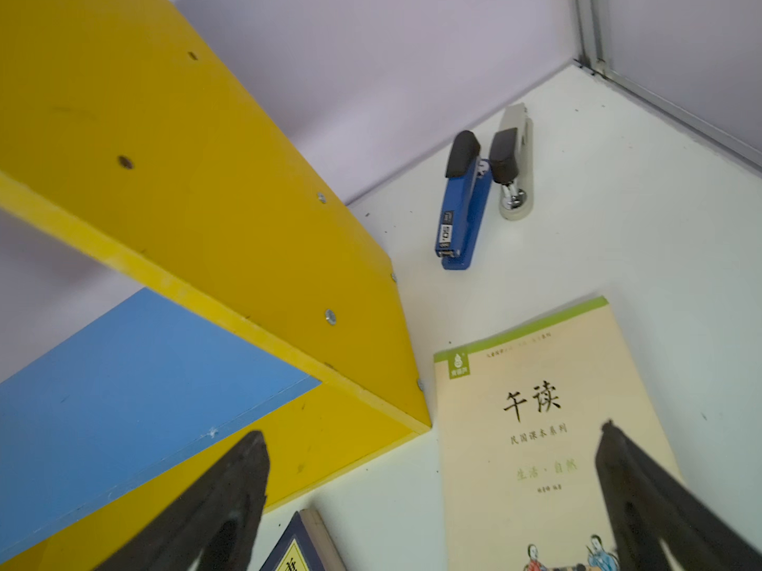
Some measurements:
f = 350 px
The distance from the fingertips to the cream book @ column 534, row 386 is 213 millimeters.
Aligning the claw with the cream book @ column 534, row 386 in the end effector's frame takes 84 millimeters to the right and 131 millimeters down.
